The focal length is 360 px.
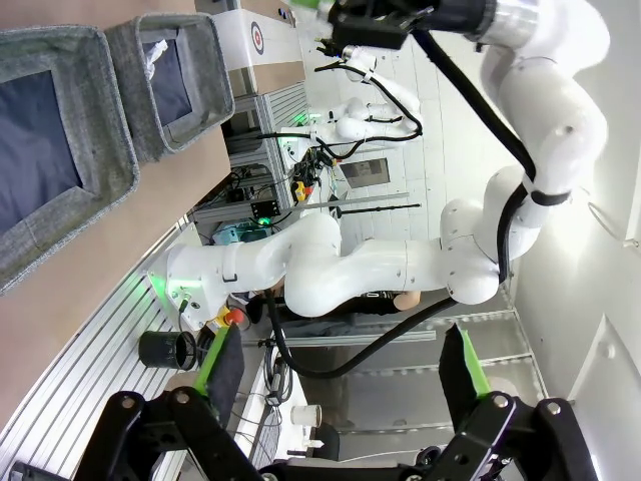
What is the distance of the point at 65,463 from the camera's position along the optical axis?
40.7cm

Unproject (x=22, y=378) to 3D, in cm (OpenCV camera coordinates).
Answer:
(-32.7, 14.5, 27.6)

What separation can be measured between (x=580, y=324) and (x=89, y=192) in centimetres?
294.5

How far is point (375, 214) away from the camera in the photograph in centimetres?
354.3

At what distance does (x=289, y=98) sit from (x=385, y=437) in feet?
8.376

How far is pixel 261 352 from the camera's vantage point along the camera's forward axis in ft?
3.612

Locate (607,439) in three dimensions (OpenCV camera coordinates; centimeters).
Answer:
(196.4, 134.8, 168.6)

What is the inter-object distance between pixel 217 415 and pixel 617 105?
232.3 centimetres

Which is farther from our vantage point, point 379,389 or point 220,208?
point 379,389

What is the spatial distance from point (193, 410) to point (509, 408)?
88 millimetres

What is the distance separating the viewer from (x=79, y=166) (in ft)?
1.264

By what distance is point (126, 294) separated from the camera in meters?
0.652

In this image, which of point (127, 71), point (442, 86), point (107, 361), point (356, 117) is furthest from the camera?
point (442, 86)

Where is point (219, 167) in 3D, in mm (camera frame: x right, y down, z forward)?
(-239, -176, 801)

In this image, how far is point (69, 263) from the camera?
1.227 feet

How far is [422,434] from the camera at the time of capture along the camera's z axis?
2.568 meters

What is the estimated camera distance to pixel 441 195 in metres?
3.402

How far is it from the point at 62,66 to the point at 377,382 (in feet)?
10.181

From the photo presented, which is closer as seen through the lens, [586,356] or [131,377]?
[131,377]

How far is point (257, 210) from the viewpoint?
76.71 inches

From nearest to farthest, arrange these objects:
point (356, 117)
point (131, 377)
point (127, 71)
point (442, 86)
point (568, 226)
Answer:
point (127, 71), point (131, 377), point (356, 117), point (568, 226), point (442, 86)

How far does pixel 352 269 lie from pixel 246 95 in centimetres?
120.2

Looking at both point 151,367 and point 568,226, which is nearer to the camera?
point 151,367
